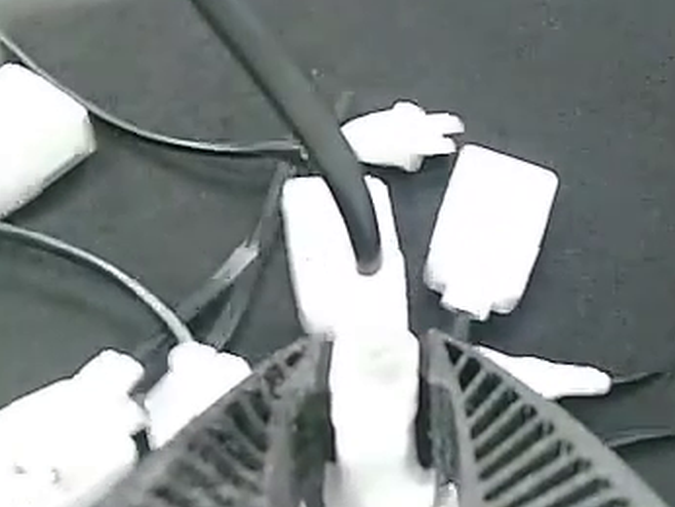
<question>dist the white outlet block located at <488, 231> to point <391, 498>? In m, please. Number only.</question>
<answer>0.158</answer>
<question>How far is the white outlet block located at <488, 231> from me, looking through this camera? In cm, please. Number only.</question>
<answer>27.7</answer>
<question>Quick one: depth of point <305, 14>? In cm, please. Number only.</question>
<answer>34.4</answer>
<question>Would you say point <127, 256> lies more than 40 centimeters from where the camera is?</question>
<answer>no</answer>
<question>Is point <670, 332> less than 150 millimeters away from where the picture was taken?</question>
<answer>no</answer>
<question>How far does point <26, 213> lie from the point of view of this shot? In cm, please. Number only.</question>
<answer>29.4</answer>
